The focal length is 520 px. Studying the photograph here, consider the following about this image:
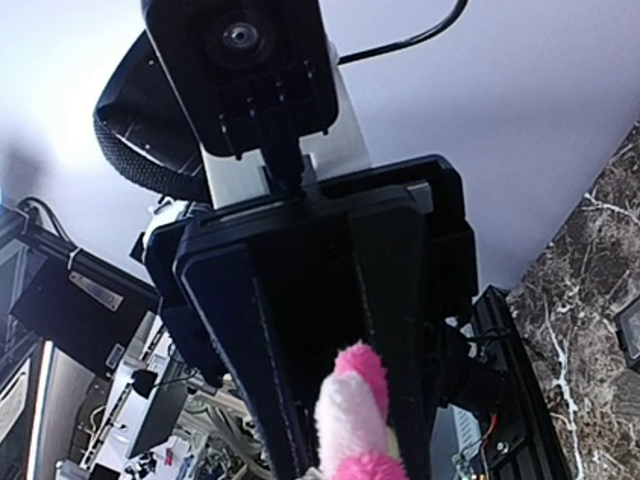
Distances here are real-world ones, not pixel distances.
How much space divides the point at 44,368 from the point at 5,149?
14.979 ft

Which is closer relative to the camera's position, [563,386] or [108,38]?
[563,386]

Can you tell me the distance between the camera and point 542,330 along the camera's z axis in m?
0.590

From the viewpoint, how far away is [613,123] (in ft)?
2.038

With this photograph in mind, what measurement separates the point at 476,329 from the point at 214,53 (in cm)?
71.0

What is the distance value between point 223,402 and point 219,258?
140.0 centimetres

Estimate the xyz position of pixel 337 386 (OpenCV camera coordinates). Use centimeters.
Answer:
(0.3, 2.4, 8.4)

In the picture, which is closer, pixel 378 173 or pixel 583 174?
pixel 378 173

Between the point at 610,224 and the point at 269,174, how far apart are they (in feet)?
1.742

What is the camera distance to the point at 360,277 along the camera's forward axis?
13.2 centimetres

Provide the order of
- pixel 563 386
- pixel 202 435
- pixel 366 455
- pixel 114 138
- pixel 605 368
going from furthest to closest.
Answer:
pixel 202 435, pixel 563 386, pixel 605 368, pixel 114 138, pixel 366 455

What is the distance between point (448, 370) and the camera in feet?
1.795

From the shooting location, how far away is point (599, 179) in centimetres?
62.4

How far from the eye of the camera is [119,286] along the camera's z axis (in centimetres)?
82.9

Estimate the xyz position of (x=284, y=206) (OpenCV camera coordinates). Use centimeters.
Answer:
(-1.1, -1.0, 15.4)

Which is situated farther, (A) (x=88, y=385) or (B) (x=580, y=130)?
(A) (x=88, y=385)

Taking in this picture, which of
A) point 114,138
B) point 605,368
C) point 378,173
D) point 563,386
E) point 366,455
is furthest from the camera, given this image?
point 563,386

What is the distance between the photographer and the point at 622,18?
0.561m

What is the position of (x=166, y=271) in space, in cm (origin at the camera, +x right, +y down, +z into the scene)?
(-4.8, 1.0, 15.9)

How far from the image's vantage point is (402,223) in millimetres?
136

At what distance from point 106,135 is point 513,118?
0.570m

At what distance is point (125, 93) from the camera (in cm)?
19.9

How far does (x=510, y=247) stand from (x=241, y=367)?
0.671 meters
